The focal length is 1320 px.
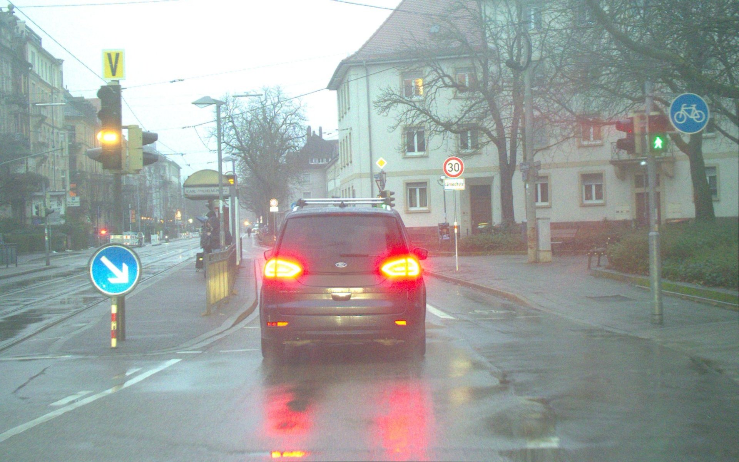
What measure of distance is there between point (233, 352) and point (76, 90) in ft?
12.8

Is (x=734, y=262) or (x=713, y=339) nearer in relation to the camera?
(x=713, y=339)

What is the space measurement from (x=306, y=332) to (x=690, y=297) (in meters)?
11.1

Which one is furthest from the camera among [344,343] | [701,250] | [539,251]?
[539,251]

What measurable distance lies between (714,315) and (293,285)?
6.65 metres

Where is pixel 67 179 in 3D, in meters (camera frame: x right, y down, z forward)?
(-3.65, -0.56, 16.07)

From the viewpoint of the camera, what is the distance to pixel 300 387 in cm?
1359

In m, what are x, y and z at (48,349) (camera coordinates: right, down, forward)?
(-3.83, 1.47, 15.86)

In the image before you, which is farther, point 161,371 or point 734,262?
point 734,262

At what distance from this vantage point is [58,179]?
15963 mm

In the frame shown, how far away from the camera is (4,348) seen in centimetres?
1596

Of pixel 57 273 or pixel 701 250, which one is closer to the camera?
pixel 57 273

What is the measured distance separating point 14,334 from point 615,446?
9.11 metres

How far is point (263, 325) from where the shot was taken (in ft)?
53.1

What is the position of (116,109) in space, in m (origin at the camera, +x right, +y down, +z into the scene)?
(-3.15, -1.46, 16.62)

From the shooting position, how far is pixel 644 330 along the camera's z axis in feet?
59.2

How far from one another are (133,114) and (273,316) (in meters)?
4.53

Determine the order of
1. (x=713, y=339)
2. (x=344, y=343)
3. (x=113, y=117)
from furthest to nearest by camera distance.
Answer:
(x=113, y=117)
(x=713, y=339)
(x=344, y=343)

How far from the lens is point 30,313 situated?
52.1ft

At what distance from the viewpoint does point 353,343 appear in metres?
13.9

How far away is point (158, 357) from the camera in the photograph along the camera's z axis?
52.6ft

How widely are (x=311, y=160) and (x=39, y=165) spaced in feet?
13.1

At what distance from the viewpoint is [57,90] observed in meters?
16.8
